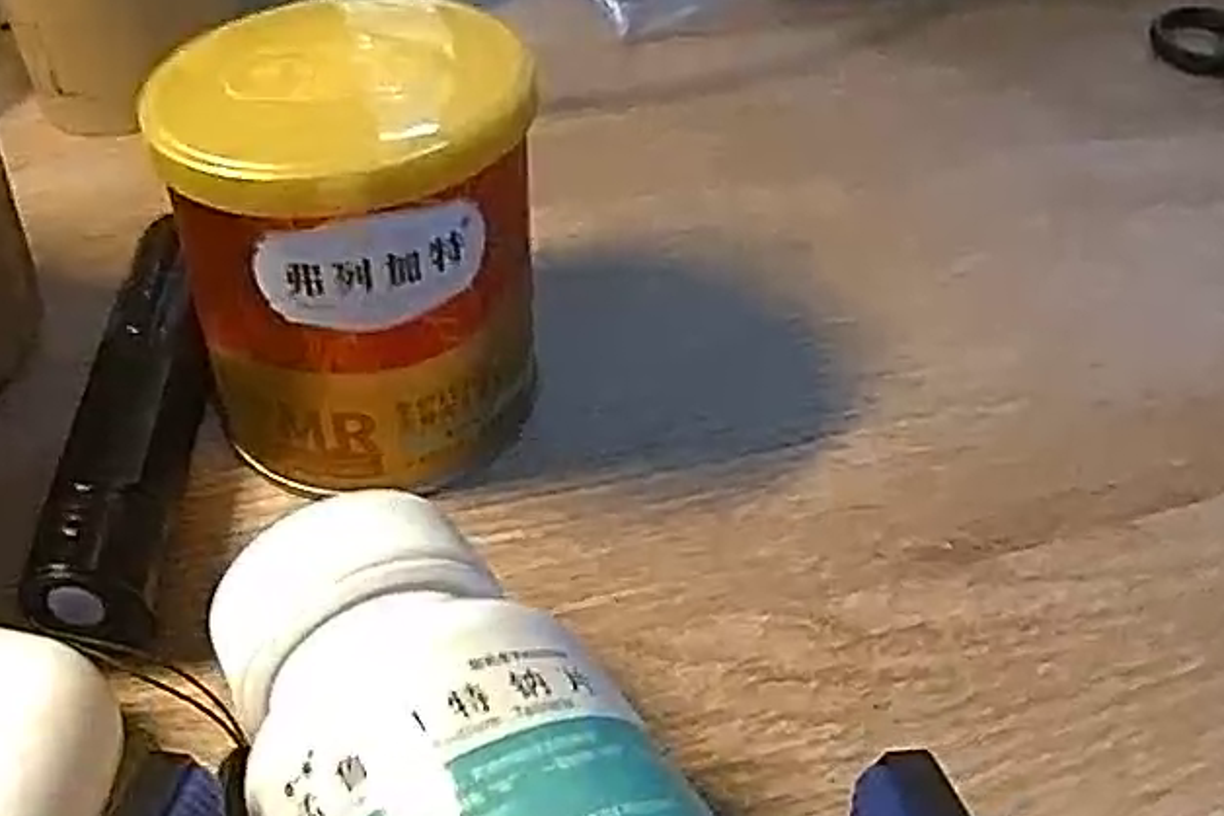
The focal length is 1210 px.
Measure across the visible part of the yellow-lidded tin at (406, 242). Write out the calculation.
Real span ≈ 4.8 cm
Edges: (184, 242), (529, 242)
Span in the image = 529 - 184 = 345 px
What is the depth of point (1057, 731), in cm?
15.2
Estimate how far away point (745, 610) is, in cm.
17.0
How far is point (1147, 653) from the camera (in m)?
0.160
